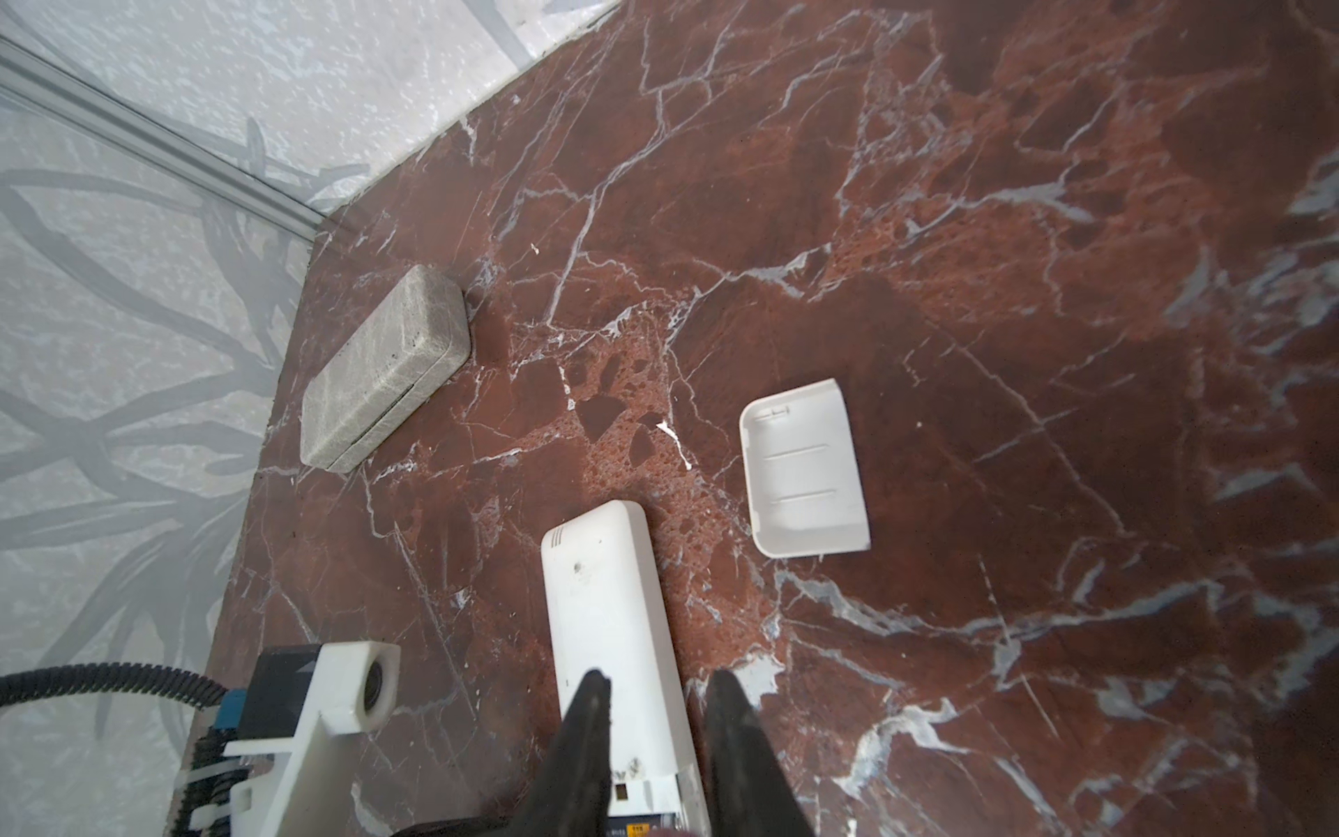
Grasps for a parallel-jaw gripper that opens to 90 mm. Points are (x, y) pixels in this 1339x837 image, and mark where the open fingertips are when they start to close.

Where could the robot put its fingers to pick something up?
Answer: [[781, 369], [819, 596]]

